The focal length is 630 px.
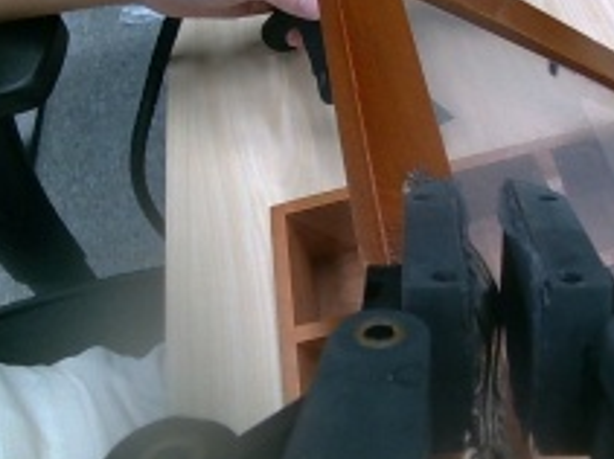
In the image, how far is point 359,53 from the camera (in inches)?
6.48

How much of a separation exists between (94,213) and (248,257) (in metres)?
1.020

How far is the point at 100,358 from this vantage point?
0.456m

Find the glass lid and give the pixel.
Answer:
[565,152]

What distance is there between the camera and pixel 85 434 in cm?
40.8

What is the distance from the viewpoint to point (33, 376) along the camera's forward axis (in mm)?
450

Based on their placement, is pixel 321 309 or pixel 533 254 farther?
pixel 321 309

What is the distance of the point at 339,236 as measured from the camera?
301 millimetres

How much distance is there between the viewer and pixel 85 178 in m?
1.360

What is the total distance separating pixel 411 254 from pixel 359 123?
0.069 m

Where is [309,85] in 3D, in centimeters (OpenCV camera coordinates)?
(0.3, -9.3, 41.1)

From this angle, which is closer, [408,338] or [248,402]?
[408,338]

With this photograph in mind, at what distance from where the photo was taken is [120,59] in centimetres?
152.6

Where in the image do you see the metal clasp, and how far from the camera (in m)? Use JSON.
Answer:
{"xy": [484, 448], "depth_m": 0.093}

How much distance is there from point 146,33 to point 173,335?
1337 mm

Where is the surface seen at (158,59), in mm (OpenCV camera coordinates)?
(-101, -120, 463)

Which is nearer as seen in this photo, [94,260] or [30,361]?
[30,361]

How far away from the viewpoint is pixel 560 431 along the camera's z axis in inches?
3.13

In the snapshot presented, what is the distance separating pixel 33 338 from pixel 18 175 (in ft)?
0.437
